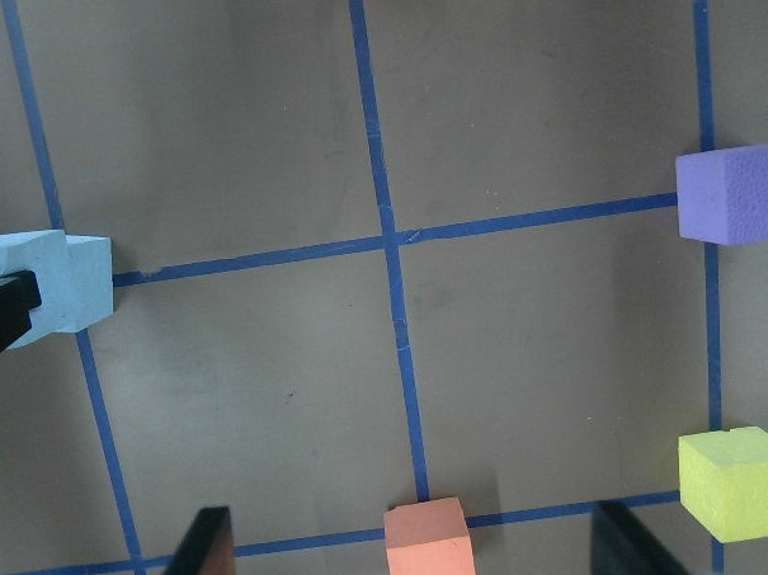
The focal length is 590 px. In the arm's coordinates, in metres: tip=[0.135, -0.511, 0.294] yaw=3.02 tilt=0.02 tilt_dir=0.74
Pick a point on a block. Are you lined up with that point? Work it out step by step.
Block: at (430, 559)
Where the gripper would land: (386, 331)
Gap right in the picture ≈ 0.028 m
Gap up in the picture ≈ -0.158 m
Picture right, in the arm's axes = (cos(yaw), sin(yaw)) = (cos(3.02), sin(3.02)) = (-0.993, 0.121)
Picture up, in the arm's axes = (-sin(yaw), cos(yaw)) = (-0.121, -0.993)
Move = gap right · picture right + gap up · picture up = 0.028 · (-0.993, 0.121) + (-0.158) · (-0.121, -0.993) = (-0.009, 0.160) m
Goal = tip + move = (0.135, -0.511) + (-0.009, 0.160) = (0.126, -0.351) m
Distance to move = √((-0.009)² + 0.160²) = 0.160 m
Lined up (within 0.02 m)? 0.160 ≥ 0.02, so no
